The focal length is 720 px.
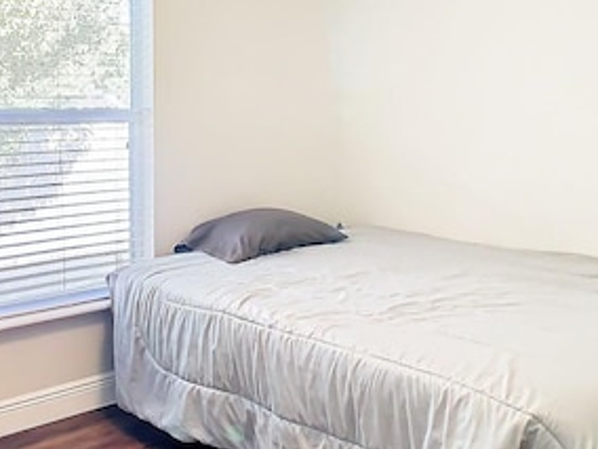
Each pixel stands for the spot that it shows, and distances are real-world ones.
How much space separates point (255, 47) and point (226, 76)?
0.26 metres

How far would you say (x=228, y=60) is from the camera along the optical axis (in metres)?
3.47

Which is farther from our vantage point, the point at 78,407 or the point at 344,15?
the point at 344,15

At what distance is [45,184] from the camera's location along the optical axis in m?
2.93

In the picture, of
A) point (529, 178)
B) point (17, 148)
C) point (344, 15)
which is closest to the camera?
point (17, 148)

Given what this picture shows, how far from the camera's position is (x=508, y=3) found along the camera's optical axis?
10.9ft

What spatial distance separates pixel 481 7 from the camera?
135 inches

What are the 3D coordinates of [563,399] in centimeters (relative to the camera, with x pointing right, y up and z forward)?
(58, -37, 174)

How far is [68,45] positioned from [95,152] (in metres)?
0.48

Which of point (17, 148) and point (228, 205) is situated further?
point (228, 205)

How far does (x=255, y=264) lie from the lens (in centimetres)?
297

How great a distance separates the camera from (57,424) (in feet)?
9.81

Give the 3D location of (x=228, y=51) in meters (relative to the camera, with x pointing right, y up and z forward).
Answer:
(-0.35, 0.86, 3.47)

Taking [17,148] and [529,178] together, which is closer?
[17,148]

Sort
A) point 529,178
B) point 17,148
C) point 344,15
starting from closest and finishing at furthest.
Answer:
1. point 17,148
2. point 529,178
3. point 344,15

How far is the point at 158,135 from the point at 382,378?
1.68m

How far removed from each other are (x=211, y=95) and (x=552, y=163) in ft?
5.15

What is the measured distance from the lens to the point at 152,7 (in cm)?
310

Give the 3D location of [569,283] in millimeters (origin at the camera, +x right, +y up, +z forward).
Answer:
(945, -192, 2724)

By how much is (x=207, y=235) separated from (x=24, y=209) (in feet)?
2.68

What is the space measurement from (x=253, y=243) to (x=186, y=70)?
2.90ft

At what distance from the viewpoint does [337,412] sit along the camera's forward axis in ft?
6.88

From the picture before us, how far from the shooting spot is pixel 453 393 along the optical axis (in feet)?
6.08
